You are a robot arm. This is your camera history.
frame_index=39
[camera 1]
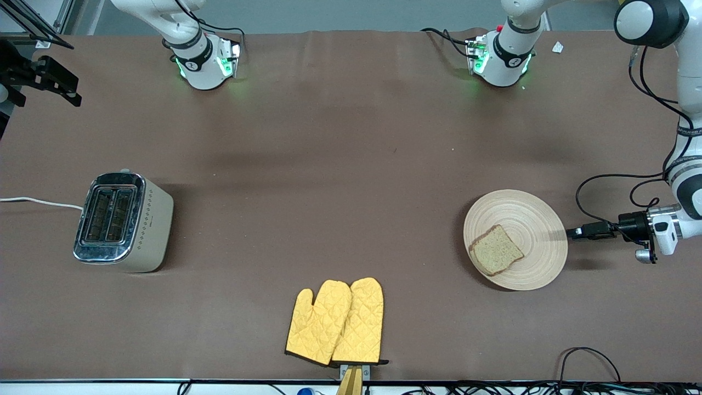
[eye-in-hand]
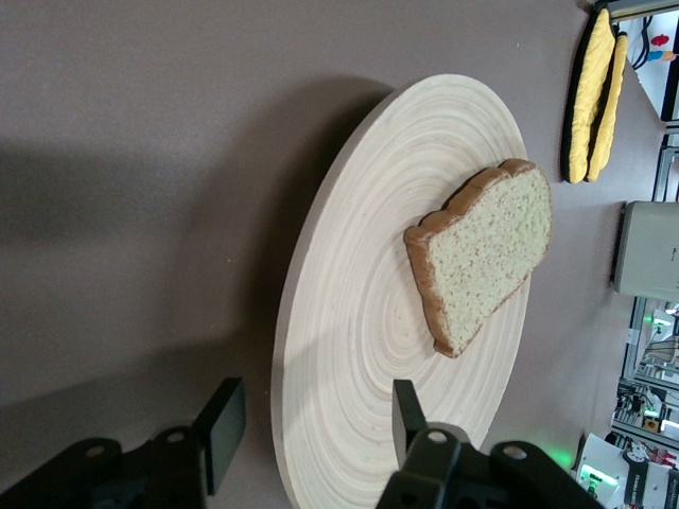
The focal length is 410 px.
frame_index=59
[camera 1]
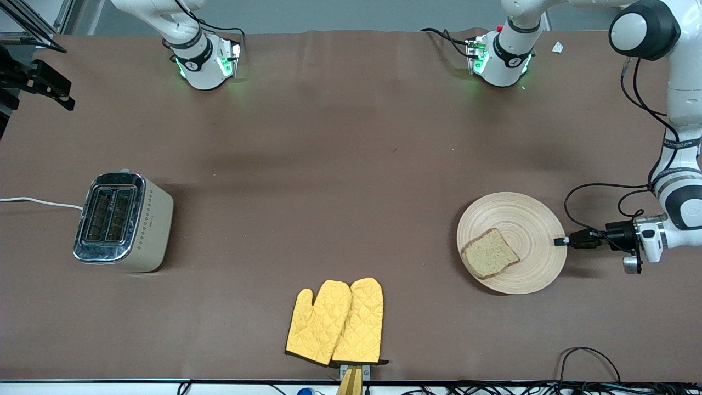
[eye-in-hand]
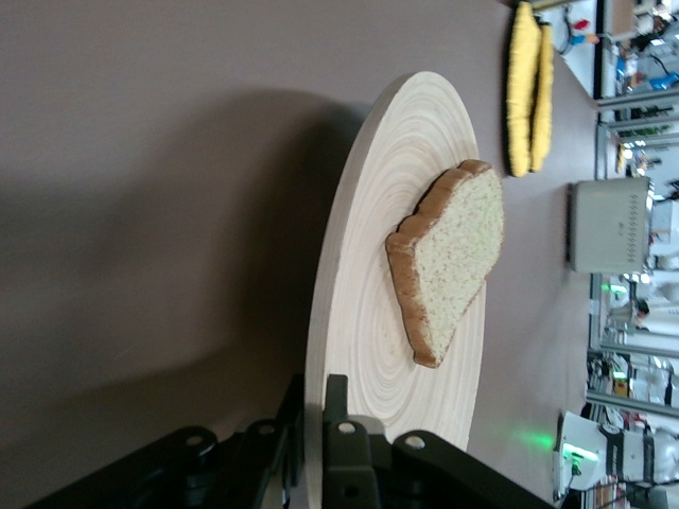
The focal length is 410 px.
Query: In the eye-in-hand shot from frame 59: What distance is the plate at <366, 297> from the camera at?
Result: 234mm
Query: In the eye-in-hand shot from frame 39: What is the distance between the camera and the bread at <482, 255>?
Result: 310mm
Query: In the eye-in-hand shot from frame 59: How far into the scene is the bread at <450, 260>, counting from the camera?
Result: 290mm
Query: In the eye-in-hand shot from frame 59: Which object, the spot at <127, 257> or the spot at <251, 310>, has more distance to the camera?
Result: the spot at <251, 310>
